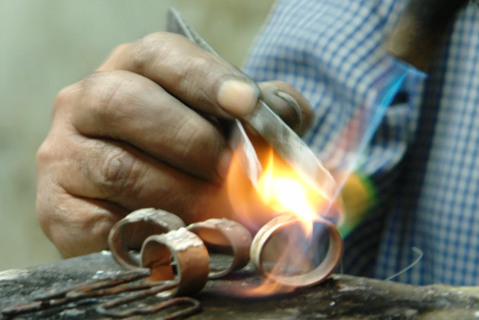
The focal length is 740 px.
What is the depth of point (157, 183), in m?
0.270
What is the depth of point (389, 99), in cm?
32.6
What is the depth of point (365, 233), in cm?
33.9
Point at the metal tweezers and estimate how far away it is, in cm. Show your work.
Location: (266, 131)
Edge pixels: (167, 22), (325, 197)
Size in the image = √((325 - 167)² + (197 - 22)²) = 236 px
Actual size ≈ 7.3 cm
Depth = focal length × actual size / size in the image = 740 × 7.3 / 236 = 22.9 cm
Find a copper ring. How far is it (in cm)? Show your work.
Location: (309, 275)
Edge pixels: (252, 243), (339, 260)
Size in the image = √((339 - 252)² + (260 - 243)²) = 89 px
Actual size ≈ 2.6 cm
Depth = focal length × actual size / size in the image = 740 × 2.6 / 89 = 21.6 cm
